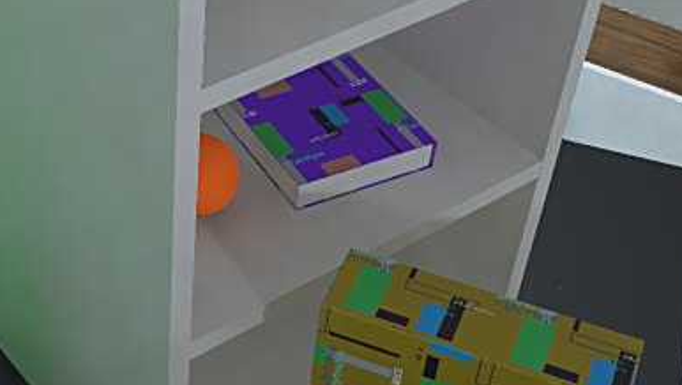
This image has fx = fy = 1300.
<question>Depth reading at the book near <327, 133>? Answer in a sentence.</question>
<answer>The distance between the camera and the book near <327, 133> comes out to 40.1 in.</answer>
<question>distance from the book near <327, 133> to the spot at <221, 152>? Answer in a sentence.</question>
<answer>The real-world distance between the book near <327, 133> and the spot at <221, 152> is approximately 4.2 in.</answer>
<question>distance from camera to the spot at <509, 143>? Answer in a sentence.</question>
<answer>The camera is separated from the spot at <509, 143> by 42.3 in.</answer>
<question>distance the spot at <483, 269> and the spot at <101, 285>
Answer in a sentence.</question>
<answer>The actual distance between the spot at <483, 269> and the spot at <101, 285> is close to 15.5 in.</answer>
